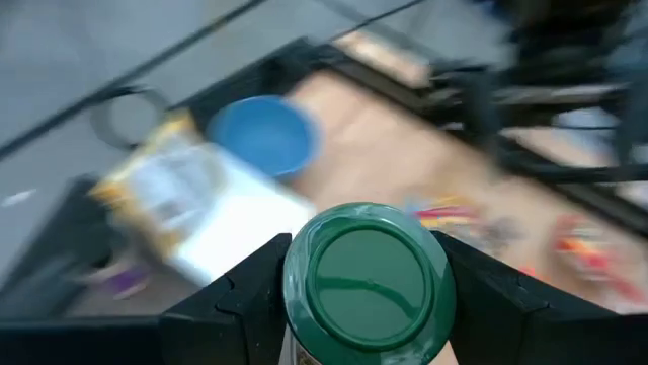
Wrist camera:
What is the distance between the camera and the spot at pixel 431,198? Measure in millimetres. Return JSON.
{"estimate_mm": 539}
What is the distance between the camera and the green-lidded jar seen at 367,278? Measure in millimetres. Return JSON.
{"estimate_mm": 80}
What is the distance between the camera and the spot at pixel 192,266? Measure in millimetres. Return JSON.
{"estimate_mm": 348}
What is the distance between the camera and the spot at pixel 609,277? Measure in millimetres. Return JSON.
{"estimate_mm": 462}
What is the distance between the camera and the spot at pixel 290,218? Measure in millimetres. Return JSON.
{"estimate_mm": 401}
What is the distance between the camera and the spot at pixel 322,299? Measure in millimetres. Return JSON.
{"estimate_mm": 78}
